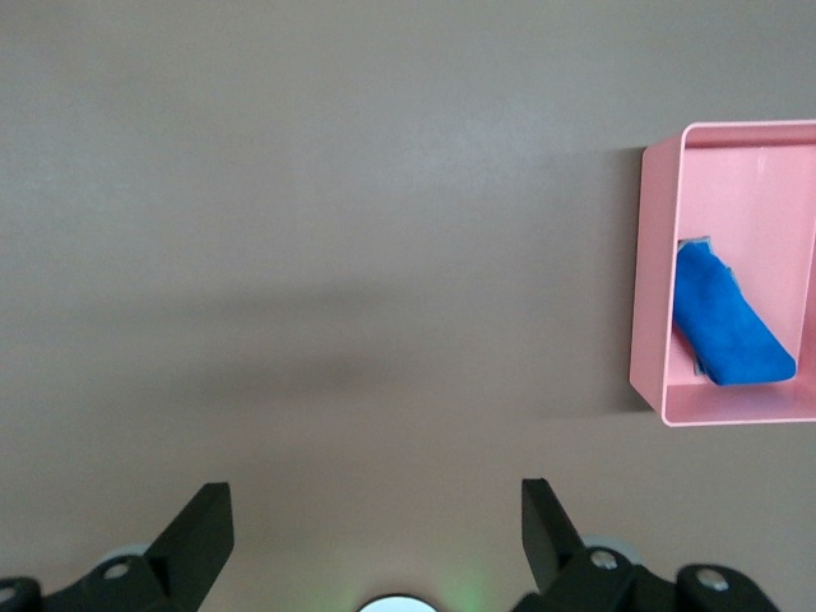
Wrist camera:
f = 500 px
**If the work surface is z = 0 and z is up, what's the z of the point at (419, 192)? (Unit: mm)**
It's 0 mm up.

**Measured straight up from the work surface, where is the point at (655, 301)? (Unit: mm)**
Its height is 61 mm.

